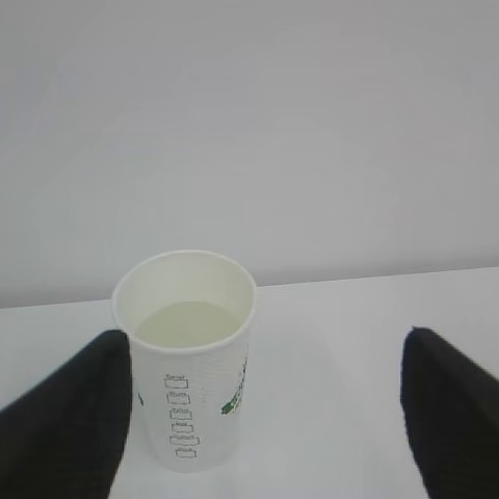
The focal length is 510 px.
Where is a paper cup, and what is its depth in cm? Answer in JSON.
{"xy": [188, 386], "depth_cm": 26.2}
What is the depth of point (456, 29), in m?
0.39
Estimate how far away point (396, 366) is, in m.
0.40
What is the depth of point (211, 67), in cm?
37.5
